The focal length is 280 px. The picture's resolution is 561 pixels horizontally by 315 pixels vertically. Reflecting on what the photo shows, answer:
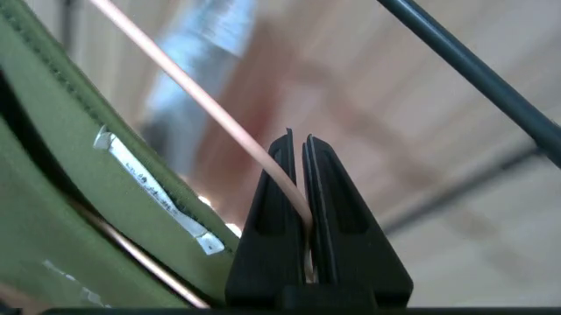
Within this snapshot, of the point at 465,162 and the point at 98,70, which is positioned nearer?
the point at 465,162

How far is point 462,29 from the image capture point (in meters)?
0.506

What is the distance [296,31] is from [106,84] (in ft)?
2.637

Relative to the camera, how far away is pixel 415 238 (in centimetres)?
81.8

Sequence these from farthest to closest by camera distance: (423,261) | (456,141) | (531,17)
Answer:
(423,261)
(456,141)
(531,17)

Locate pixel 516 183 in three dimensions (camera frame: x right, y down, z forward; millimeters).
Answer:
(513, 50, 612)

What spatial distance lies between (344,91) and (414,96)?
0.503ft

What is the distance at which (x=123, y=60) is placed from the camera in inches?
37.51

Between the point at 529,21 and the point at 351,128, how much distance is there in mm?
375

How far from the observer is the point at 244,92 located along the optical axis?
0.813 meters

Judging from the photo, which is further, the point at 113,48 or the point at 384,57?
the point at 113,48

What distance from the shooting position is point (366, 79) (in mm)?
631

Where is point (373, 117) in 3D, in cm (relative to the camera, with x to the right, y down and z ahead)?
(22.2, -10.0, 67.4)

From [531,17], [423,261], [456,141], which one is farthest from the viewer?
[423,261]

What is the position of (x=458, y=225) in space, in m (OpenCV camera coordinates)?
(0.460, 0.169, 0.733)

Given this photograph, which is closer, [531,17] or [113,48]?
[531,17]

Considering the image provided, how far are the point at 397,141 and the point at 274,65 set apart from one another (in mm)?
355

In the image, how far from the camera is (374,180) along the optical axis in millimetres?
769

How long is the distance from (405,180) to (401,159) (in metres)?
0.063

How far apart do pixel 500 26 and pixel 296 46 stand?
0.386 metres

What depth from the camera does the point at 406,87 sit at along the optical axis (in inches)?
23.72

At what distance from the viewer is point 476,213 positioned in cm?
69.4

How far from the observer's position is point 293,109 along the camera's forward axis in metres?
0.767
